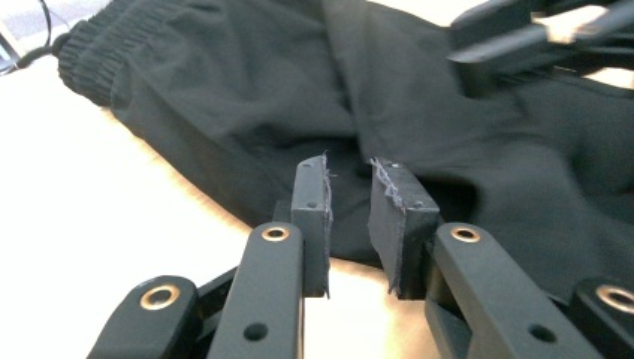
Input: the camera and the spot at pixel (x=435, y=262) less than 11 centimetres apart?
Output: Yes
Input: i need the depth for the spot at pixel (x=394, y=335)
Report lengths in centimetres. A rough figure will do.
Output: 15 centimetres
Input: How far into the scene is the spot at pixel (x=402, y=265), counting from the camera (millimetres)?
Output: 81 millimetres
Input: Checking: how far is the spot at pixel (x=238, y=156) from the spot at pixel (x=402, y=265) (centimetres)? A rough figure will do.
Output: 12 centimetres
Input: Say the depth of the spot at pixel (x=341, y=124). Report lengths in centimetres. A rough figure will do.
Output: 20 centimetres
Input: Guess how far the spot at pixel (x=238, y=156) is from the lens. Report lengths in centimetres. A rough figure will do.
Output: 18 centimetres
